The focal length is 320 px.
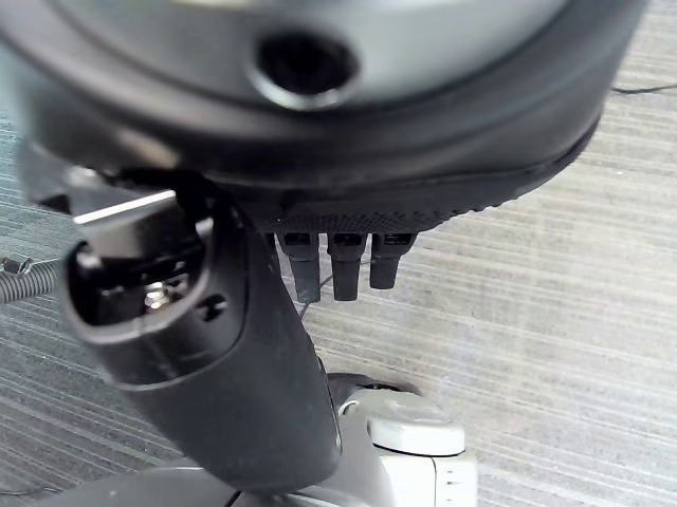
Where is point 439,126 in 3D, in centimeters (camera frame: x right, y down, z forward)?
(1.8, -2.5, 5.8)

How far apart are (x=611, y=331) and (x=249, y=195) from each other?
2.254 ft

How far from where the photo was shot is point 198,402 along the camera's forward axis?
64 millimetres

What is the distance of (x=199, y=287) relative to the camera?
0.181 feet

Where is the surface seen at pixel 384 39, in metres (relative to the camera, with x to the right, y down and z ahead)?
(0.007, -0.033, 0.047)

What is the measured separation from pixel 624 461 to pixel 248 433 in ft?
2.28

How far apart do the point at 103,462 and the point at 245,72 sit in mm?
889

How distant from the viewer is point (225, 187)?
0.06 m

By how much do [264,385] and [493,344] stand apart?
1.883 ft

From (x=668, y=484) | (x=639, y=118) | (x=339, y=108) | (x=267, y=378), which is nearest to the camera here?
(x=339, y=108)

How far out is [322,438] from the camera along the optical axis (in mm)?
106

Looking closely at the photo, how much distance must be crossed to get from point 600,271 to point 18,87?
0.72 m

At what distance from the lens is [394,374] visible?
56.8cm

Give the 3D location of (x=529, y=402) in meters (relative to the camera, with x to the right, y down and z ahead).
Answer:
(0.320, 0.231, 0.534)

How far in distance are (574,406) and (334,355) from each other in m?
0.41

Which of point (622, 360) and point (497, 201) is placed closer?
point (497, 201)

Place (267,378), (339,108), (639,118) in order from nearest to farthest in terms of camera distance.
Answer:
(339,108)
(267,378)
(639,118)

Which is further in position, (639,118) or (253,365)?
(639,118)

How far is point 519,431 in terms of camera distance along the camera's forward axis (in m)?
0.53

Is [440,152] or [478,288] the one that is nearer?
[440,152]

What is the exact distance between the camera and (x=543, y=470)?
1.692 ft

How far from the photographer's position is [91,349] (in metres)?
0.05

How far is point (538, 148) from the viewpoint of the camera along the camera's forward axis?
0.223 feet
